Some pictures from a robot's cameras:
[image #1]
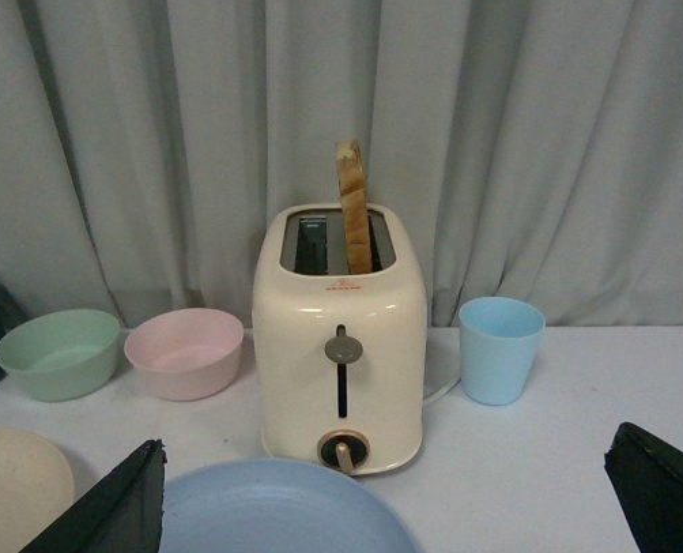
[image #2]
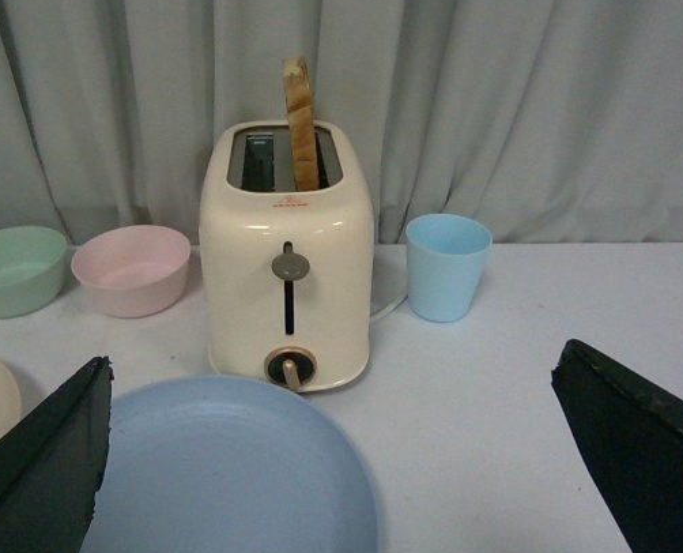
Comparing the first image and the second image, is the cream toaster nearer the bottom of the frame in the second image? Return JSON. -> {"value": "no"}
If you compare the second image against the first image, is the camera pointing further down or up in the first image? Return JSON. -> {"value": "up"}
